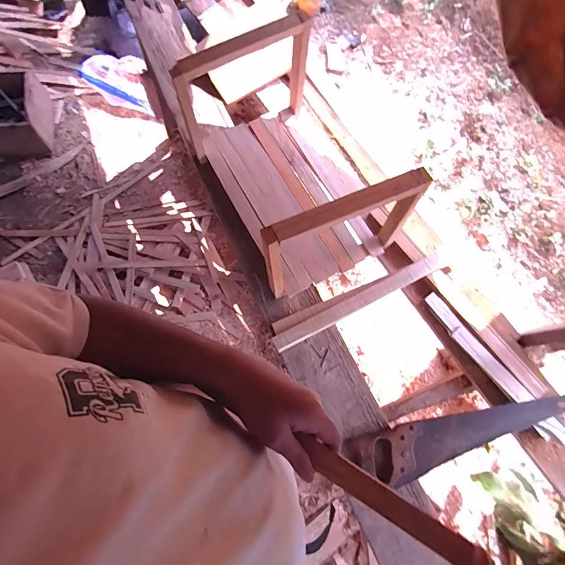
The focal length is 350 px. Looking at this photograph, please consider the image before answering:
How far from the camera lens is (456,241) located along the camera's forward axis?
2295 mm

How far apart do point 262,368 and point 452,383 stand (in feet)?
2.097

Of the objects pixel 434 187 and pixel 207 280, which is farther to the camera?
pixel 434 187

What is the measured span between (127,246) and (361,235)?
116.2cm

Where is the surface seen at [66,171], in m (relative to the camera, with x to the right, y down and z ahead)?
(-1.069, -0.550, 1.723)

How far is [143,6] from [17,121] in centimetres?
91.8

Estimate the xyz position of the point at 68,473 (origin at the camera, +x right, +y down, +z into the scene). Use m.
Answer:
(-0.117, 0.104, 0.190)

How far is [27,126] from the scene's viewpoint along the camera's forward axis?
1.608 metres

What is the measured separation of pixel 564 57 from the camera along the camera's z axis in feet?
2.166

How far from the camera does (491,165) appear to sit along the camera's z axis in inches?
88.77

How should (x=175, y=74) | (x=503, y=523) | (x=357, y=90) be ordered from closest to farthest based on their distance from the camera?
1. (x=175, y=74)
2. (x=503, y=523)
3. (x=357, y=90)

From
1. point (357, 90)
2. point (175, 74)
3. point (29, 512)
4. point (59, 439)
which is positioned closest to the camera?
point (29, 512)

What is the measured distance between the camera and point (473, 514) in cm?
116.6

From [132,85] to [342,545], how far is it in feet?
7.282

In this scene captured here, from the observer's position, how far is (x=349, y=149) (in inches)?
40.51

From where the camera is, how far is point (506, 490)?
1044mm

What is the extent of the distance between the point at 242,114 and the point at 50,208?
3.395 feet

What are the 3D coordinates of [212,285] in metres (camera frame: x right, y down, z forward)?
(-0.306, 0.012, 1.529)

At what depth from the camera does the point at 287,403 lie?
38.9cm

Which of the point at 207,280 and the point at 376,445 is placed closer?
the point at 376,445

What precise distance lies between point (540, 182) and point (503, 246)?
45.7cm

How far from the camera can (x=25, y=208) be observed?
65.33 inches

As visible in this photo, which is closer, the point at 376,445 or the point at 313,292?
the point at 376,445
